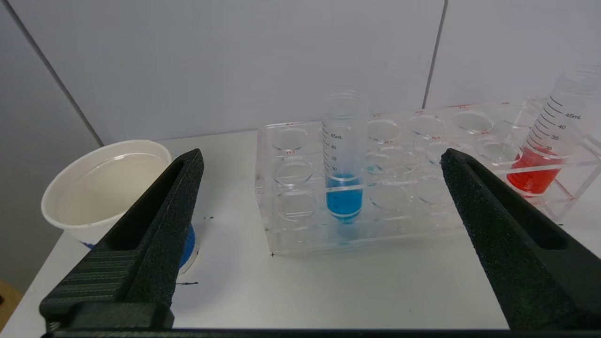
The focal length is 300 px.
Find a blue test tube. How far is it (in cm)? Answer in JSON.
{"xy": [344, 159], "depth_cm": 19.7}
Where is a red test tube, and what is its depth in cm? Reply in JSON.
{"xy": [544, 145], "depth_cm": 21.0}
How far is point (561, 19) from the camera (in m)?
0.311
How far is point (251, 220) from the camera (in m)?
0.296
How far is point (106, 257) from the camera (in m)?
0.069
